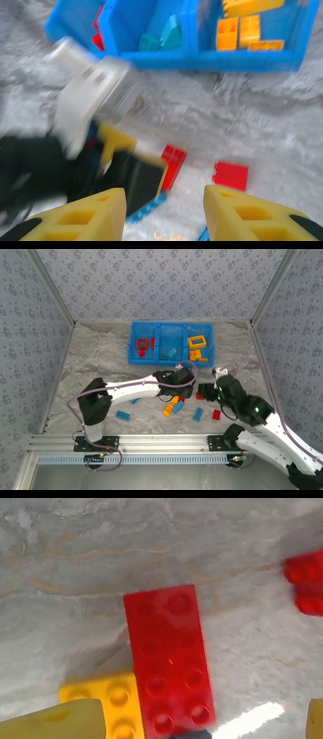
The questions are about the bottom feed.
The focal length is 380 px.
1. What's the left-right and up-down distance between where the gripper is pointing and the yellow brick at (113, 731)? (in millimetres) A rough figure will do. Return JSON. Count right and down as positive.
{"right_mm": -38, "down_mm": 54}
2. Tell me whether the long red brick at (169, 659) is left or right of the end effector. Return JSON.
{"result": "left"}
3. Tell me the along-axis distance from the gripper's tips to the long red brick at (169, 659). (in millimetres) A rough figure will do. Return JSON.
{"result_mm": 63}
